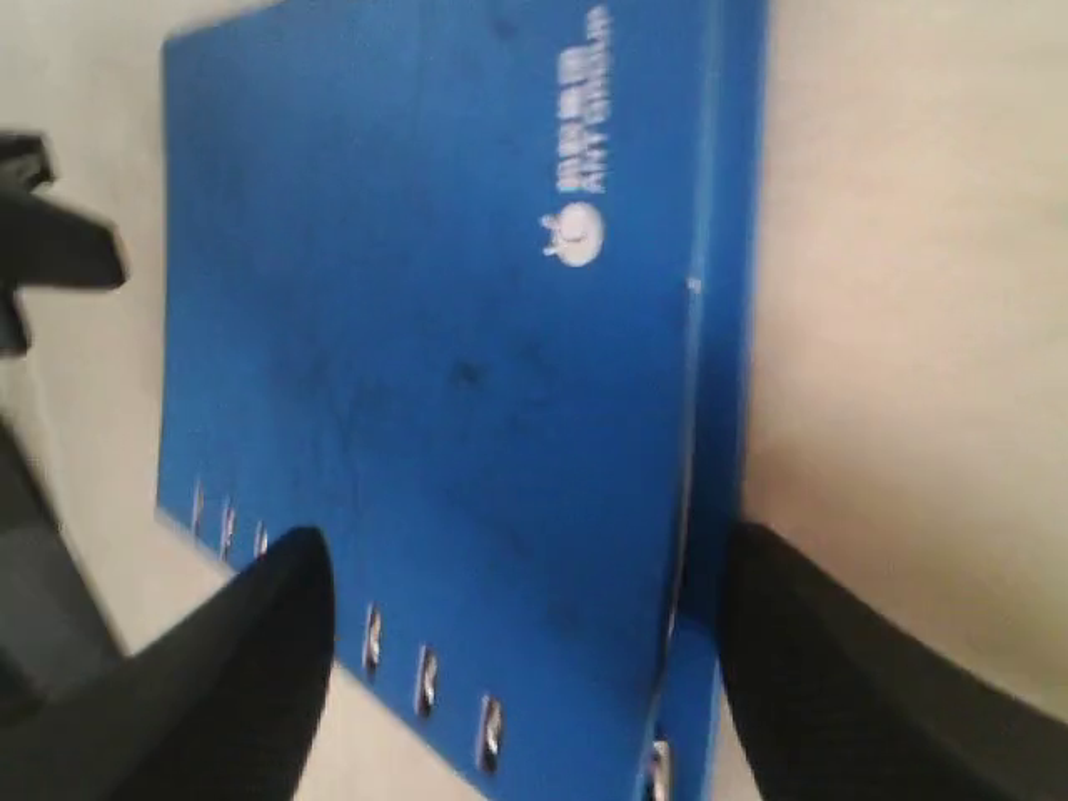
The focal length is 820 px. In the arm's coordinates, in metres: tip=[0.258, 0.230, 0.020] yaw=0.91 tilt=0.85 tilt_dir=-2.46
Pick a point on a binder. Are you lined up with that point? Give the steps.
Binder: pixel (436, 301)
Going straight down, the gripper lands at: (576, 564)
Offset right in the picture ≈ -0.038 m
Offset up in the picture ≈ 0.038 m
Picture right, in the arm's axes = (cos(yaw), sin(yaw)) = (cos(0.91), sin(0.91)) = (0.614, 0.790)
Picture up, in the arm's axes = (-sin(yaw), cos(yaw)) = (-0.790, 0.614)
Move = offset right * picture right + offset up * picture up = -0.038 * (0.614, 0.790) + 0.038 * (-0.790, 0.614) = (-0.053, -0.007) m
Target = tip + move = (0.258, 0.230) + (-0.053, -0.007) = (0.205, 0.223) m
Length of the move = sqrt((-0.053)^2 + (-0.007)^2) = 0.053 m
Lined up (within 0.02 m)? 0.053 >= 0.02, so no
